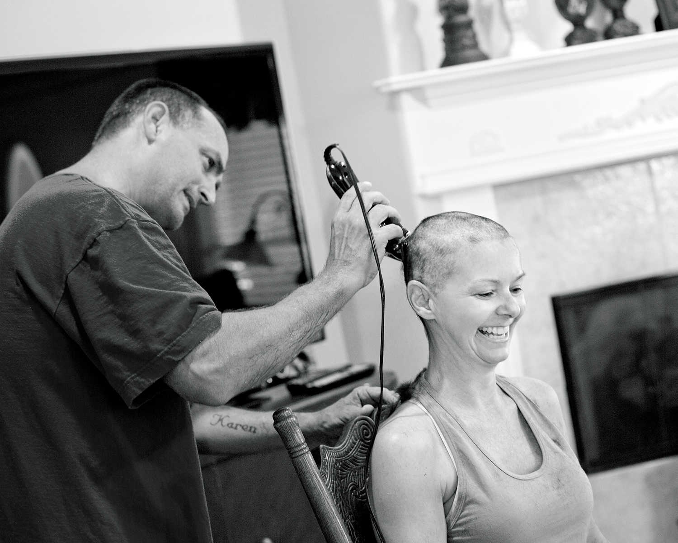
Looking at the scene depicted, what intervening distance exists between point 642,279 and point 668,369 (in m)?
0.34

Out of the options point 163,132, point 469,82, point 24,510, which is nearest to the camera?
point 24,510

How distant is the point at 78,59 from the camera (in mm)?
2336

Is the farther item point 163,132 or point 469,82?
point 469,82

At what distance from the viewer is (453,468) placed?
130 cm

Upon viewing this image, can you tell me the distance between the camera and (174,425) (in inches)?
50.5

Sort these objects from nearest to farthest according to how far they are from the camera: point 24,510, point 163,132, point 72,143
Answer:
point 24,510 < point 163,132 < point 72,143

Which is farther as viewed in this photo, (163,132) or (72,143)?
(72,143)

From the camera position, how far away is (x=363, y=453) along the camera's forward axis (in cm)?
131

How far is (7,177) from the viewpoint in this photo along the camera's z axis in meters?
2.23

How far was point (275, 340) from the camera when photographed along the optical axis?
3.81ft

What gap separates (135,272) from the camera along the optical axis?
1111 mm

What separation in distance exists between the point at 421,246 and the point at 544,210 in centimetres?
167

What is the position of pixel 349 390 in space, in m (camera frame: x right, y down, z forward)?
(0.03, 0.34, 2.42)

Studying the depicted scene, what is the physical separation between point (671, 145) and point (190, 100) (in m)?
2.03

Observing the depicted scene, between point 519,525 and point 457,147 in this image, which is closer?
point 519,525

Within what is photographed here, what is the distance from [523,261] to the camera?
9.72 ft

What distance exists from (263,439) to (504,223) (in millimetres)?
1645

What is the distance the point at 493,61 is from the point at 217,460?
156 centimetres

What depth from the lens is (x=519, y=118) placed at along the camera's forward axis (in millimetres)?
2857

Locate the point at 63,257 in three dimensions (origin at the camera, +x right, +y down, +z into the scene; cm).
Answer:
(-37, -2, 113)

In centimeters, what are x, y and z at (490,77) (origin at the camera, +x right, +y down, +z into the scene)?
(50, -64, 279)

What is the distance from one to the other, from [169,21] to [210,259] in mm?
864
